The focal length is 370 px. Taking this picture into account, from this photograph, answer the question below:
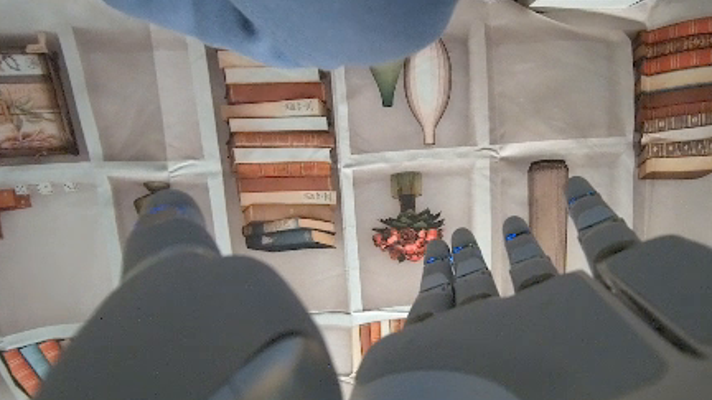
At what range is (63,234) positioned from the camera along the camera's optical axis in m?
0.536

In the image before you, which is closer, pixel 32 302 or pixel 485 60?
pixel 485 60

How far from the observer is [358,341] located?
1.725ft

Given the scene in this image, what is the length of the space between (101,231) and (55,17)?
0.239 meters

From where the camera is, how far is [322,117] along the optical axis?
1.550ft

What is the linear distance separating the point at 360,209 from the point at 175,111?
25.2 centimetres

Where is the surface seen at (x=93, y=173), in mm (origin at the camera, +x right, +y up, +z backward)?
(-330, 31, -521)

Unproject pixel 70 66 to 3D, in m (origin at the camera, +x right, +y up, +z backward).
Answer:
(-0.335, 0.146, -0.491)

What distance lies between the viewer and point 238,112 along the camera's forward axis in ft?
1.588

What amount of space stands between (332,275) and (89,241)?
1.051 ft

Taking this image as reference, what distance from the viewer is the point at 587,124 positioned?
470 millimetres

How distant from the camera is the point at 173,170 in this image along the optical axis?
0.500m

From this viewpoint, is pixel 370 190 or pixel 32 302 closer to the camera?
pixel 370 190

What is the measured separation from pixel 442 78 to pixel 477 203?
0.530 feet

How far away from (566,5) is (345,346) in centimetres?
52.6

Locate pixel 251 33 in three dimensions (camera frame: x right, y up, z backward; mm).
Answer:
(-60, 91, -229)

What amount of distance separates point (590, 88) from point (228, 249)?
0.534 meters

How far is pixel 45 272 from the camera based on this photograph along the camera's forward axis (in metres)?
0.545

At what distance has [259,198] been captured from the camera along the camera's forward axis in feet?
1.651

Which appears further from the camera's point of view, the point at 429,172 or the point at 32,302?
the point at 32,302

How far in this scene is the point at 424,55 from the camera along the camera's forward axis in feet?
1.501
